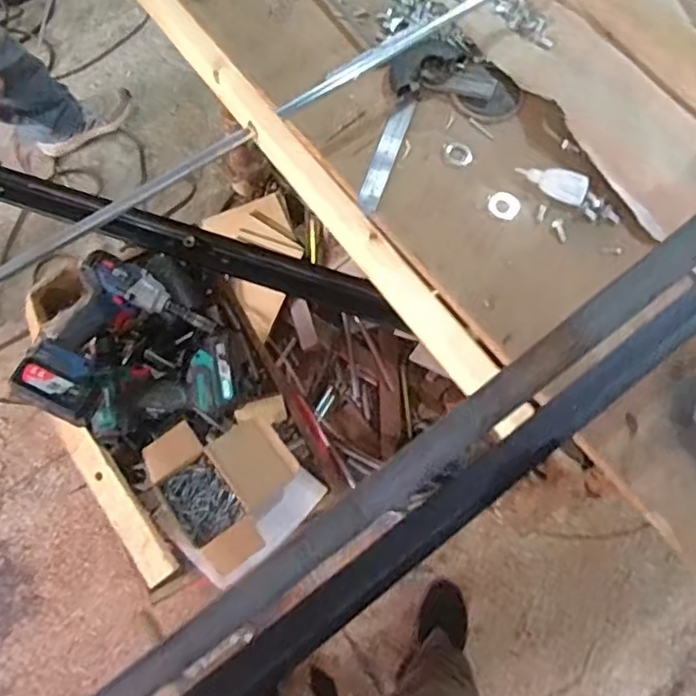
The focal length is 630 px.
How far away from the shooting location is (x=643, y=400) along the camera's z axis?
73.0cm

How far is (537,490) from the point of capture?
1.35m

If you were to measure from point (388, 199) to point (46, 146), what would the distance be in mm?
1372

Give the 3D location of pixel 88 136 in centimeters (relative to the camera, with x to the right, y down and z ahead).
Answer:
(-75.3, -61.4, 175.4)

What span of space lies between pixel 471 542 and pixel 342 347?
1.764 ft

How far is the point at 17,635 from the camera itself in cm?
140.4

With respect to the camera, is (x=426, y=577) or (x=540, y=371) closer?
(x=540, y=371)

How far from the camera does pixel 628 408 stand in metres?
0.73

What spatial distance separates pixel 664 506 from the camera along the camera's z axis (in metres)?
0.69

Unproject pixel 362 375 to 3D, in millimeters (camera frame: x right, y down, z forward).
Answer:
(35, 64, 1599)

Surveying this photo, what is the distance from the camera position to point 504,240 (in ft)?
2.59

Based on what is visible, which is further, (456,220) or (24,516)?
(24,516)

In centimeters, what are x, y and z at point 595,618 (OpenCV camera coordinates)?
(54.4, 59.2, 149.4)

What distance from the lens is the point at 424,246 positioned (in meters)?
0.77

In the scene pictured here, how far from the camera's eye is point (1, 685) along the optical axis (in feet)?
4.50

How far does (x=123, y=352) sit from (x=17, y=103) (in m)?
0.97

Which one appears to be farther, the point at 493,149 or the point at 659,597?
the point at 659,597

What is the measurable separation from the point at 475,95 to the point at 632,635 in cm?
124.1

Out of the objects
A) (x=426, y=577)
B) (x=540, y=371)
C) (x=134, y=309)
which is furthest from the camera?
(x=426, y=577)

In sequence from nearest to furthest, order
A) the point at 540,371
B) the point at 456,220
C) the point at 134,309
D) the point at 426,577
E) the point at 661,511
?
1. the point at 540,371
2. the point at 661,511
3. the point at 456,220
4. the point at 134,309
5. the point at 426,577

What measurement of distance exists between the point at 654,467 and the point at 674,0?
27.01 inches

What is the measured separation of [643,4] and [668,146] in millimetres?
233

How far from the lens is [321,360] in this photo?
1603 mm
